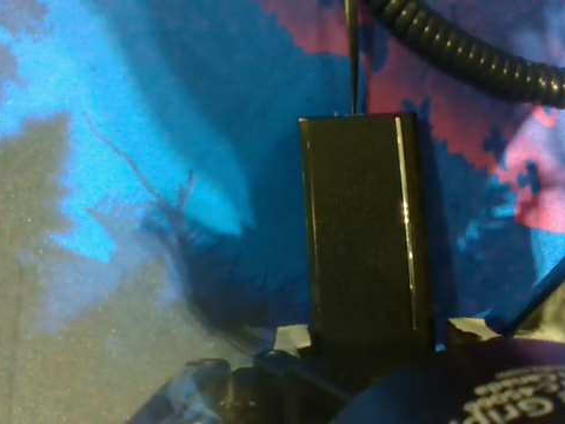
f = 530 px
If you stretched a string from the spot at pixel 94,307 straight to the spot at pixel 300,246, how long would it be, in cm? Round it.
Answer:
~9 cm
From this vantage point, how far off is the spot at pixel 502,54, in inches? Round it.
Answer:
About 8 in from the camera.
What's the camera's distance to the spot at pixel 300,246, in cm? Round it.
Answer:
Its depth is about 22 cm.
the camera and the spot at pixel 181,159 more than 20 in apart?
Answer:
No
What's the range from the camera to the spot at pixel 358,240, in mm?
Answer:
Looks like 191 mm.
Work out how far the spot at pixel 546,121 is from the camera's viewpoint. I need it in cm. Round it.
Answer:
Looks like 22 cm.
